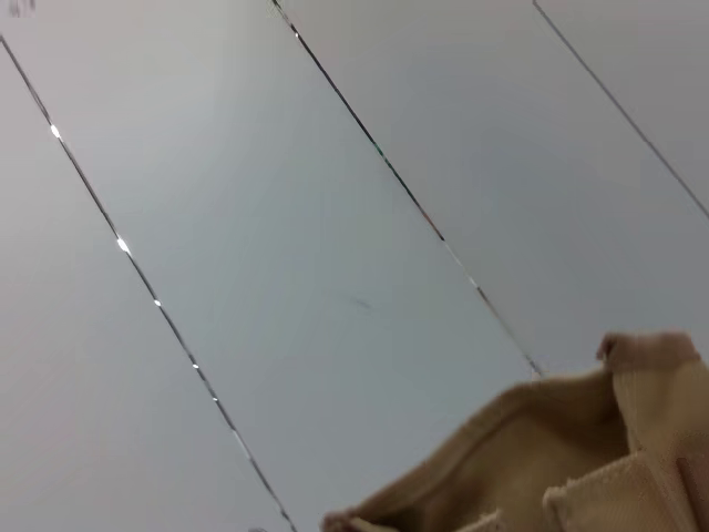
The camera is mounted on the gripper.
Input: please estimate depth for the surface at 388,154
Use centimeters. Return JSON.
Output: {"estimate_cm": 93.9}
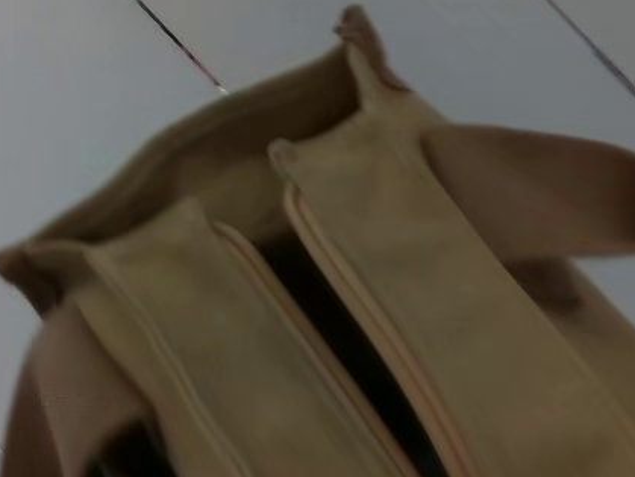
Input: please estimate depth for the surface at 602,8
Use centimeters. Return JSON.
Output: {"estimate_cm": 57.6}
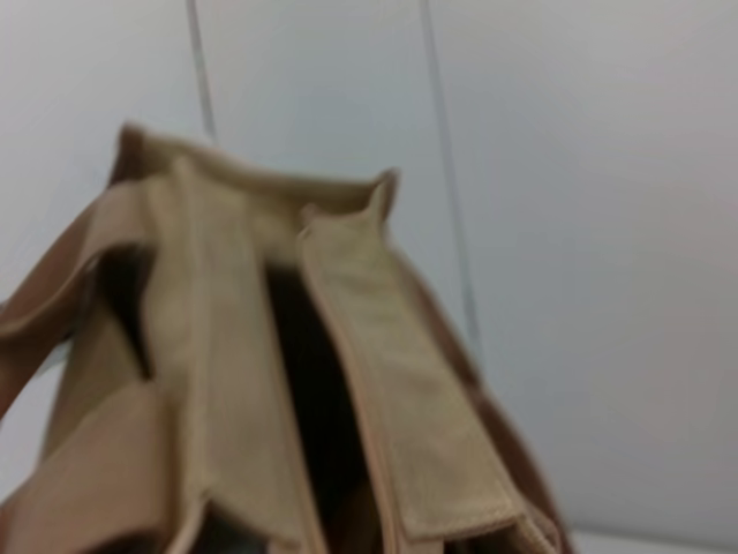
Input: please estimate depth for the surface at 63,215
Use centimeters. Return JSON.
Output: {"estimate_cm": 81.3}
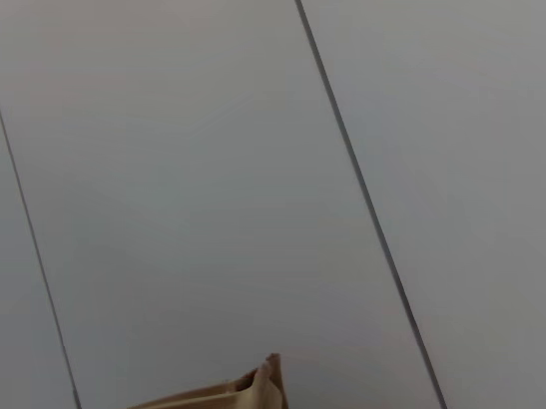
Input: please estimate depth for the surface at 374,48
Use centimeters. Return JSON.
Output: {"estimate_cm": 52.1}
